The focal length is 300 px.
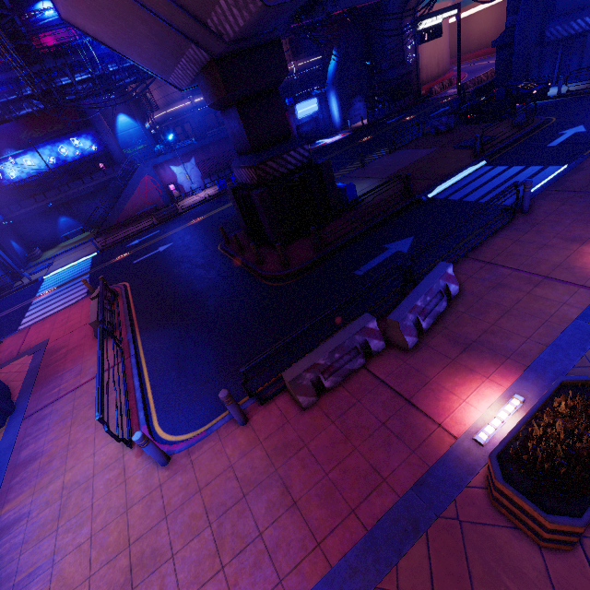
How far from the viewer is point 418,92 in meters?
39.2

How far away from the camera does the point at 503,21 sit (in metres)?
54.8

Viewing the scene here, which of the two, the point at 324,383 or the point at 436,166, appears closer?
the point at 324,383

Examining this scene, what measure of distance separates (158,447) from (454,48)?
92429 millimetres

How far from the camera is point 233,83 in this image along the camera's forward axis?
1116 centimetres

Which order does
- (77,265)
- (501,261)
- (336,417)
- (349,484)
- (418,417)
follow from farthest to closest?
(77,265) > (501,261) > (336,417) > (418,417) > (349,484)

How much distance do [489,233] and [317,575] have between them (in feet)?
32.5

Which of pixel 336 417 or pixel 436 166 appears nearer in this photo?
pixel 336 417

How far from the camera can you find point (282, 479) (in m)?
5.40

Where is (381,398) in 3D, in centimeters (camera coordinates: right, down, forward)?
(178, 214, 610)

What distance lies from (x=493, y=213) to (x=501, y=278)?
4.46m

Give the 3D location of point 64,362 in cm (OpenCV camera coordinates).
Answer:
(-891, 263, 1143)

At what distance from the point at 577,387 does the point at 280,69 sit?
13.7m

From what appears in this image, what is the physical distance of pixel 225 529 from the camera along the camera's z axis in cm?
504

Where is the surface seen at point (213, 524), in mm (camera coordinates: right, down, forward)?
(-1428, 4010, 5164)

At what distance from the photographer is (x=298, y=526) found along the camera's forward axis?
15.6 feet

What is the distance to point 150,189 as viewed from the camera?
1237 inches

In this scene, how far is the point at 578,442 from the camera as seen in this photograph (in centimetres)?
391

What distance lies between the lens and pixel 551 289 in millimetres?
7016

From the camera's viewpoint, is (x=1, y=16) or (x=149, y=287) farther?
(x=1, y=16)

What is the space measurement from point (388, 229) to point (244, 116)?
24.9ft

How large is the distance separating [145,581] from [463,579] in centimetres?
480

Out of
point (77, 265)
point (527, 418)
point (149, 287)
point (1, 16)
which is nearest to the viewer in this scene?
point (527, 418)
